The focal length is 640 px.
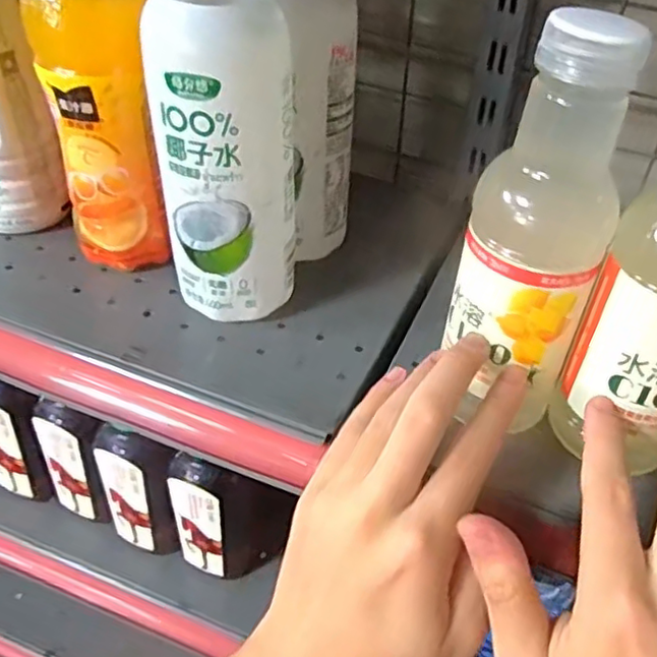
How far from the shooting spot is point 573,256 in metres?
0.264

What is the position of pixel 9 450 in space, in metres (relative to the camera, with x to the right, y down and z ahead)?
(-0.262, 0.099, 0.580)

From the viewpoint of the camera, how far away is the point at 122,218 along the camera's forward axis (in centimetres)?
39.7

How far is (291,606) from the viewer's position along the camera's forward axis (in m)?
0.278

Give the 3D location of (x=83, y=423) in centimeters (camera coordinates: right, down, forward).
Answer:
(-18.7, 7.2, 53.3)

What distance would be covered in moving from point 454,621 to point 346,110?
277mm

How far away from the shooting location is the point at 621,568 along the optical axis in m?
0.229

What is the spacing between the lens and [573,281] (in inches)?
10.32

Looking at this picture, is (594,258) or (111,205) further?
(111,205)

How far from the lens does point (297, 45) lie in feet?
1.106

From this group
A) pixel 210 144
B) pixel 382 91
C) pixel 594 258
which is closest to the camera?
pixel 594 258

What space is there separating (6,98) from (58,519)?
391 millimetres

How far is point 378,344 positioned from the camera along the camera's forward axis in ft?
1.240

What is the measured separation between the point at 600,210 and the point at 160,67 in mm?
208

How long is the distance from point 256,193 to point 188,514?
0.287 metres

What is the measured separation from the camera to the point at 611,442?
0.264m

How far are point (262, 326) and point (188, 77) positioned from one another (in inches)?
5.89

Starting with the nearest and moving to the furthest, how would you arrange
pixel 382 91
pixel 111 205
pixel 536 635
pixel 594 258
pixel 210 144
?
pixel 536 635
pixel 594 258
pixel 210 144
pixel 111 205
pixel 382 91

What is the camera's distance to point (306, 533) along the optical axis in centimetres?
28.2

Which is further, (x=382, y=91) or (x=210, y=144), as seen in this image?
(x=382, y=91)

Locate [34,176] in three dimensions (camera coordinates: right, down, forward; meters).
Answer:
(-0.186, -0.099, 0.431)

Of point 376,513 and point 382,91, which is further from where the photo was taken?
point 382,91

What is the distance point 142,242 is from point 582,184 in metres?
0.269
